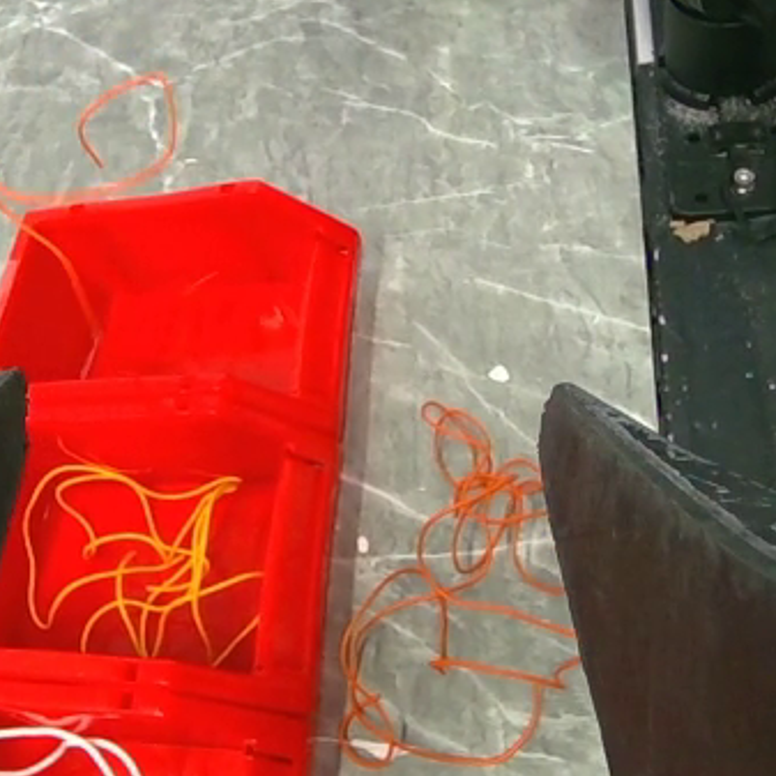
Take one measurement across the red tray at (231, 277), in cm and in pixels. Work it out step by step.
Actual span ≈ 18.3 cm
Edge pixels: (10, 262), (350, 318)
Span in the image = √((350 - 10)² + (318 - 262)²) = 345 px
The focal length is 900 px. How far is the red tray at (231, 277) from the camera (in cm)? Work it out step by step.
Depth = focal length × actual span / span in the image = 900 × 18.3 / 345 = 47.7 cm
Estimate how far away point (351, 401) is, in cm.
46.3
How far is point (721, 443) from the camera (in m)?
0.394
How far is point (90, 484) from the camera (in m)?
0.469
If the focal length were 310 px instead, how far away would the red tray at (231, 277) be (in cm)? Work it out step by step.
Depth = focal length × actual span / span in the image = 310 × 18.3 / 345 = 16.4 cm
